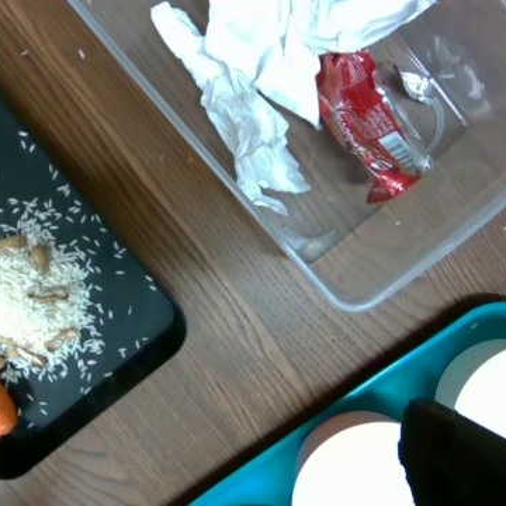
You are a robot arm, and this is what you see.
Prompt: Does the red wrapper lie left or right of the jaws?
Response: right

Prompt: Going 40 centimetres along the direction the fingers point: short of the red wrapper still? Yes or no?
Response: no

Prompt: Does pointing the jaws straight at the red wrapper require an upward or a downward shift in the gripper camera image?
Response: up

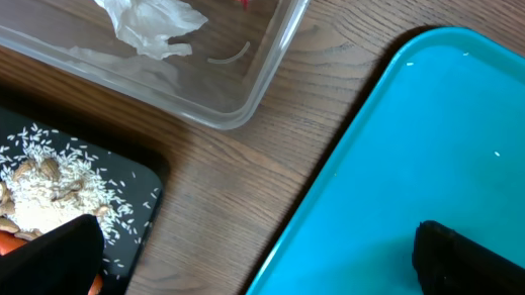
Prompt: Does the teal tray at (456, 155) lie left or right of the jaws?
Response: right

Prompt: Going 7.1 centimetres along the direction the fingers point: short of the teal tray still? Yes or no?
Response: yes

